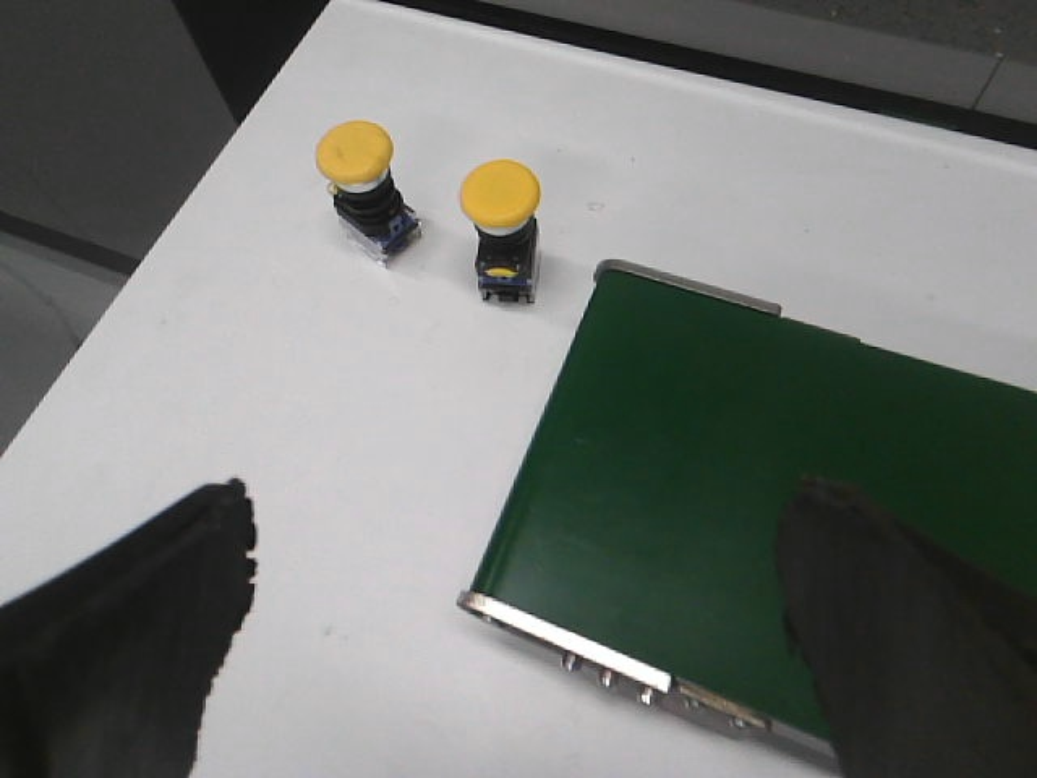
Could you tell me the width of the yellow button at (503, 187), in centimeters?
In reality, the yellow button at (503, 187) is 3.6 cm wide.
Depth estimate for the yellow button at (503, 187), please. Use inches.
In camera coordinates, the yellow button at (503, 187) has a depth of 14.6 in.
